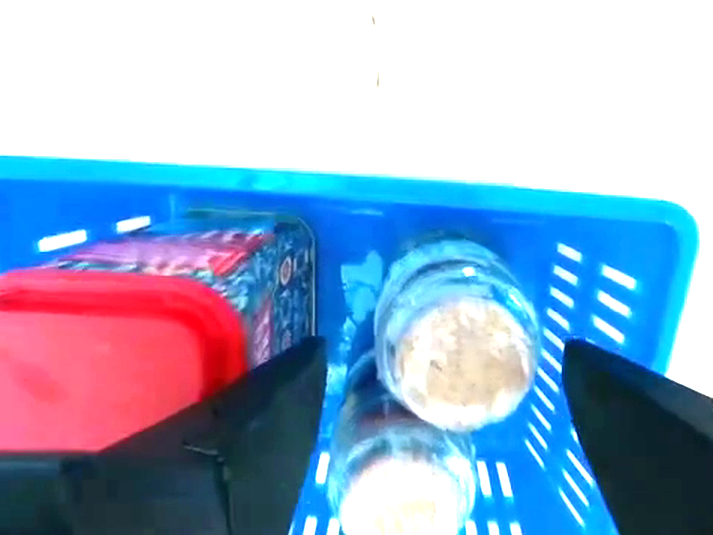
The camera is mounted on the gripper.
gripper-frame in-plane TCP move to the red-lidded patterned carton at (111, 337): Left 0.056 m and up 0.019 m
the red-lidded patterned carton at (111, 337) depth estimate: 0.077 m
